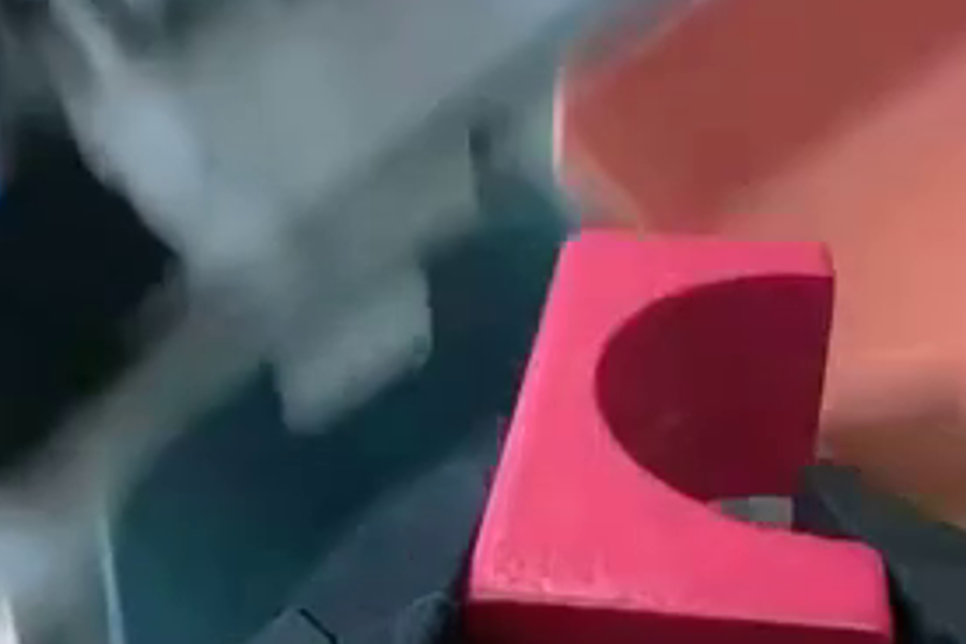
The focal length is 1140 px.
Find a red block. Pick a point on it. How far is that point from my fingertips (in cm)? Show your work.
Where the fingertips would meet: at (640, 520), depth: about 11.0 cm
Red block: at (666, 554), depth: about 8.2 cm
Ahead = object depth - fingertip depth = 8.2 - 11.0 = -2.8 cm
Right of the fingertips: about -0.1 cm
Down from the fingertips: about -0.2 cm
Total distance = sqrt(ahead^2 + right^2 + down^2) = sqrt((-2.8)^2 + (-0.1)^2 + (-0.2)^2) = 2.8 cm
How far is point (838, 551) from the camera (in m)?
0.086
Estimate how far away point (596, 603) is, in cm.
7.8
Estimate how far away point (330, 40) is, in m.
2.288
